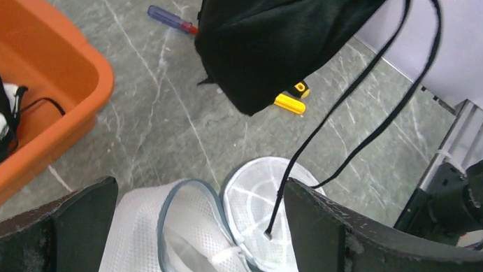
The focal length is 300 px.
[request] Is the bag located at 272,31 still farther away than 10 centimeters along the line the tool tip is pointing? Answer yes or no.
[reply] No
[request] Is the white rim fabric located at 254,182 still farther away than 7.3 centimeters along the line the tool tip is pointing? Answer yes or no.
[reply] Yes
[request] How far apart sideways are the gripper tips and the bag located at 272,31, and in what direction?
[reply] It comes to 1.6 inches to the right.
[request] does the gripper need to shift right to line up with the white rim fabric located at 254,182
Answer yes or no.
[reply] Yes
